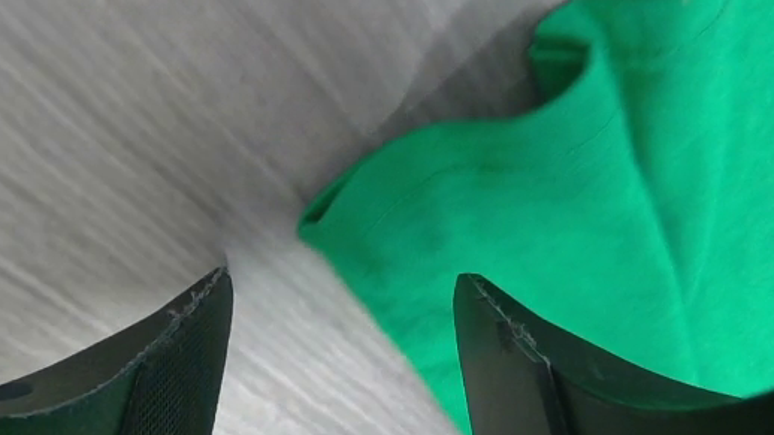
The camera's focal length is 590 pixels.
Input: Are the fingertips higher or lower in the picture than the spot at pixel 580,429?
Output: In the picture, the fingertips appear higher than the spot at pixel 580,429.
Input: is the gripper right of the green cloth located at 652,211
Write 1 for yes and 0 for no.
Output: 0
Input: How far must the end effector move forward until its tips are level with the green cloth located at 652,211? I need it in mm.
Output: Still 22 millimetres.
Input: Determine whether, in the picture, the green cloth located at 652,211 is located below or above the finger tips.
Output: In the picture, the green cloth located at 652,211 is above the finger tips.
